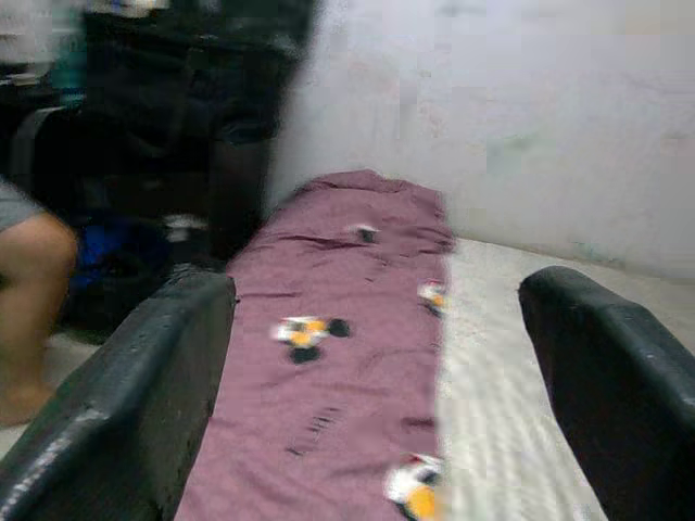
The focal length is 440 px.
Query: Tell me how far into the scene the blanket at (337,370) sits, measured from the camera. Reply in plain English.
Result: About 25.4 inches from the camera.
Query: Do you think the spot at (390,173) or the spot at (559,271) is closer to the camera? Reply in plain English.
Result: Pretty sure it's the spot at (559,271).
Query: What depth does the camera see the spot at (317,41) at? Reply in plain English.
Result: Roughly 47.0 inches.
Query: Find the depth of the spot at (215,219). Reply in plain English.
Result: About 41.9 inches.
